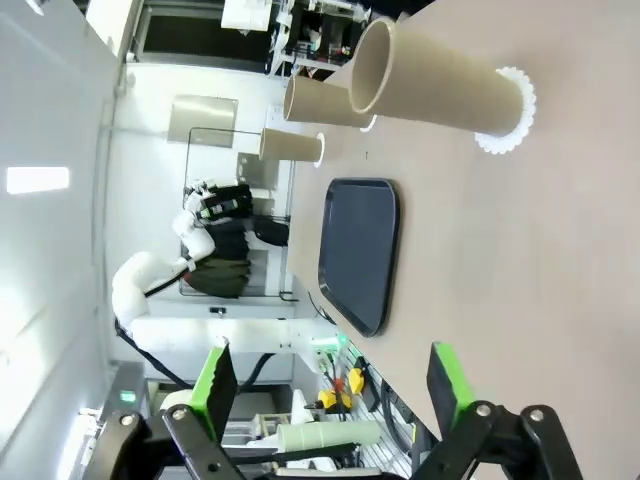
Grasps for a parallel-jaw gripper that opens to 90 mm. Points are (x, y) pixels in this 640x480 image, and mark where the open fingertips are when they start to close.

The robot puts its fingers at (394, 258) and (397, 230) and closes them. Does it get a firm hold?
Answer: No

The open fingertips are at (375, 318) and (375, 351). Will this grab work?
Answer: Yes

